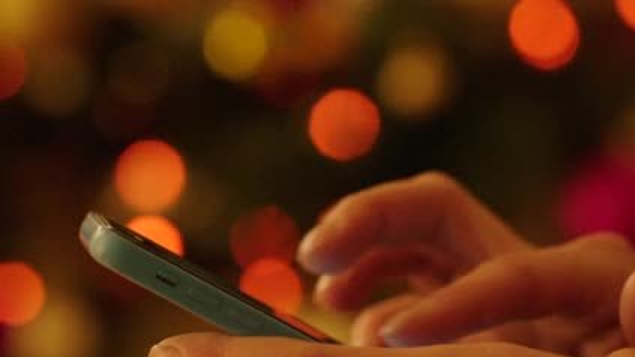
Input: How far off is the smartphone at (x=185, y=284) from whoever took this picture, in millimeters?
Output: The range from the camera to the smartphone at (x=185, y=284) is 473 millimeters.
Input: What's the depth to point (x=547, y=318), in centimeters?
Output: Seen from the camera, point (x=547, y=318) lies at a depth of 60.3 centimeters.
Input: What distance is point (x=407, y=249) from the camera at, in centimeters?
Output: From the lens, point (x=407, y=249) is about 63.8 centimeters away.
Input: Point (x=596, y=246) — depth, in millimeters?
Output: Point (x=596, y=246) is at a depth of 600 millimeters.
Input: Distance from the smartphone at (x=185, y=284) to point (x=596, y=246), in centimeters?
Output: A string stretched from point (x=596, y=246) to the smartphone at (x=185, y=284) would measure 18.1 centimeters.
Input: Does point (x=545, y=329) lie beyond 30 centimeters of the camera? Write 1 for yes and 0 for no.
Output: 1
